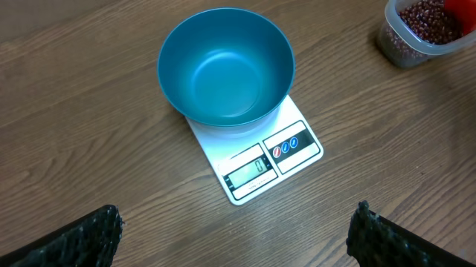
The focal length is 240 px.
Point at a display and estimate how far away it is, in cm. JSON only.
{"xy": [253, 169], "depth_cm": 33.6}
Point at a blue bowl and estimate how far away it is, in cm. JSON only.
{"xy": [227, 64], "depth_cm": 36.1}
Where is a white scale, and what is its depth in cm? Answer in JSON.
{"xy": [260, 151], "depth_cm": 34.2}
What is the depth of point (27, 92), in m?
0.394
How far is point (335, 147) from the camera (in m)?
0.365
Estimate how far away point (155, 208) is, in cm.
33.6
